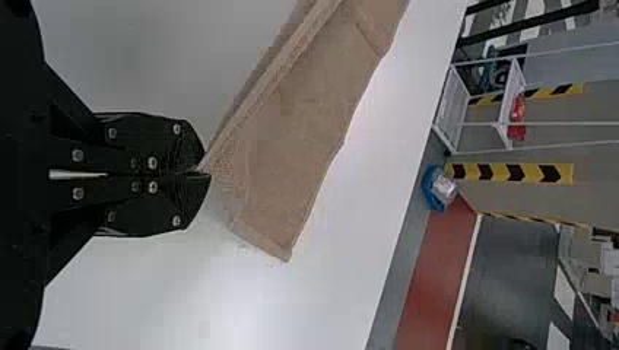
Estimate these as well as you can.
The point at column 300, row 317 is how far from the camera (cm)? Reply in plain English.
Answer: The depth of the point at column 300, row 317 is 45.8 cm.
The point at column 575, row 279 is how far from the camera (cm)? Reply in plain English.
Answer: Seen from the camera, the point at column 575, row 279 lies at a depth of 604.7 cm.
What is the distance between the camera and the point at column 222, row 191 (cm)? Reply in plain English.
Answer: The camera is separated from the point at column 222, row 191 by 37.1 cm.
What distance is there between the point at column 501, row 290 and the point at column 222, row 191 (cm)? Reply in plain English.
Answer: The vector from the point at column 501, row 290 to the point at column 222, row 191 has a length of 398.3 cm.
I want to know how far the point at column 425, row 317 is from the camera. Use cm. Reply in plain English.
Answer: From the viewpoint of this photo, the point at column 425, row 317 is 234.4 cm away.
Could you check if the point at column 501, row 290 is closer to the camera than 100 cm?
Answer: no
